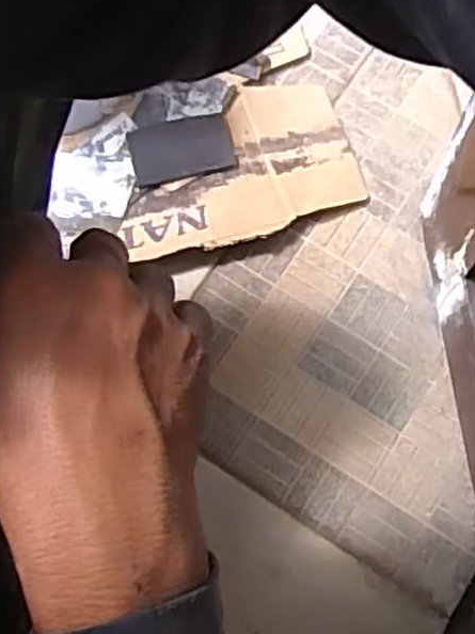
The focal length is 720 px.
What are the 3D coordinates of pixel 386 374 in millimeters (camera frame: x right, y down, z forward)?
(163, 63, 786)

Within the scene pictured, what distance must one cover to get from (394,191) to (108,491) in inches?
29.00

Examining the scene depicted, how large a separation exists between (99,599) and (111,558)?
1.1 cm

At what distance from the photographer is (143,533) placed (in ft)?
0.660

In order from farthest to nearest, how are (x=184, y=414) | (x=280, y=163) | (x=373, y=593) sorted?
1. (x=280, y=163)
2. (x=373, y=593)
3. (x=184, y=414)

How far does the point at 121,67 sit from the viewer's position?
0.289 metres

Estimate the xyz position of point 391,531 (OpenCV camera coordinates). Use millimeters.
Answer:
(157, 219, 719)

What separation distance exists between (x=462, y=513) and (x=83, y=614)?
617 mm

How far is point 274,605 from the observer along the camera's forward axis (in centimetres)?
69.8

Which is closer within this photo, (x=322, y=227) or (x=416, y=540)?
(x=416, y=540)

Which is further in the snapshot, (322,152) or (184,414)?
(322,152)

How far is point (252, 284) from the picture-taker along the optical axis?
826mm

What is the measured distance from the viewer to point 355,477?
74.3cm

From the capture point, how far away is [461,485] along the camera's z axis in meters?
0.740

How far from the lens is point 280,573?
0.707 m

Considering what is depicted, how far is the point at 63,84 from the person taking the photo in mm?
300

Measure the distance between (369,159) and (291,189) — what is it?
0.110 metres

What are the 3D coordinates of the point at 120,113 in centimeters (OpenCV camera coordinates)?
(-14.0, -23.9, 90.2)

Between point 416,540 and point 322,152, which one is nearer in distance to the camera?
point 416,540

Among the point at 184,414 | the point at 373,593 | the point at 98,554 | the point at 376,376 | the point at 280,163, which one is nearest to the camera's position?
the point at 98,554

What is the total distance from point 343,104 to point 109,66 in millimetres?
683

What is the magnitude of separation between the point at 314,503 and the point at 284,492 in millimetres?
33

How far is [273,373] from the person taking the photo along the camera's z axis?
2.576 feet
